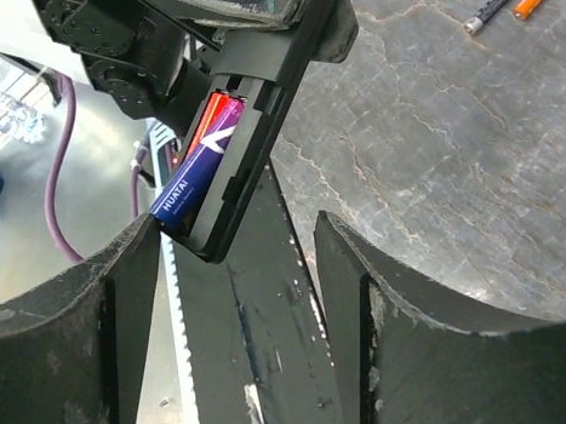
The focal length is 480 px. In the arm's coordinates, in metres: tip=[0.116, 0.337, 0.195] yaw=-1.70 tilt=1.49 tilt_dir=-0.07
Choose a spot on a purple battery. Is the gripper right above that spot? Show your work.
Purple battery: pixel (188, 187)
Going straight down, the gripper lands at: (236, 222)
Offset right in the picture ≈ -0.004 m
Offset up in the picture ≈ 0.005 m
Picture right, in the arm's axes = (cos(yaw), sin(yaw)) = (cos(-1.70), sin(-1.70)) = (-0.129, -0.992)
Picture up, in the arm's axes = (-sin(yaw), cos(yaw)) = (0.992, -0.129)
Move = offset right × picture right + offset up × picture up = -0.004 × (-0.129, -0.992) + 0.005 × (0.992, -0.129) = (0.005, 0.003) m
Target = tip + move = (0.116, 0.337) + (0.005, 0.003) = (0.121, 0.340) m
Distance to move = √(0.005² + 0.003²) = 0.006 m
Lined up (within 0.02 m)? 0.006 < 0.02, so yes
